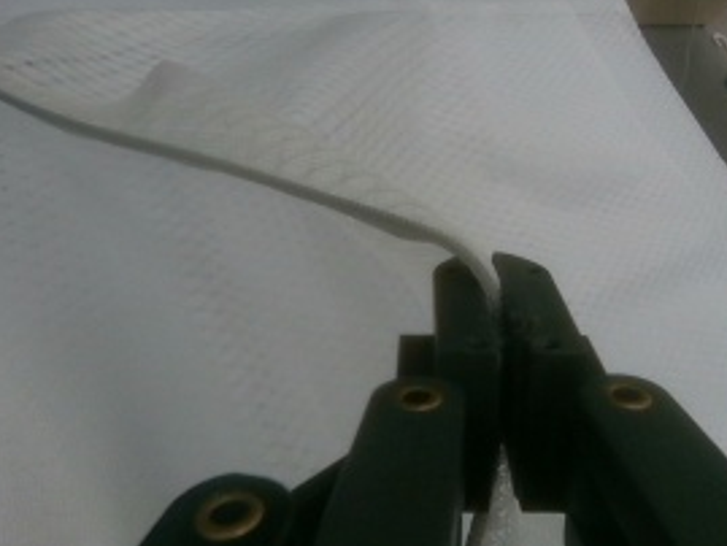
the point at column 271, row 68 or the point at column 522, row 9 farther away = the point at column 522, row 9
the point at column 593, row 439 depth from viewpoint = 66 millimeters
range the point at column 271, row 68 to the point at column 590, row 171 = 177 millimeters
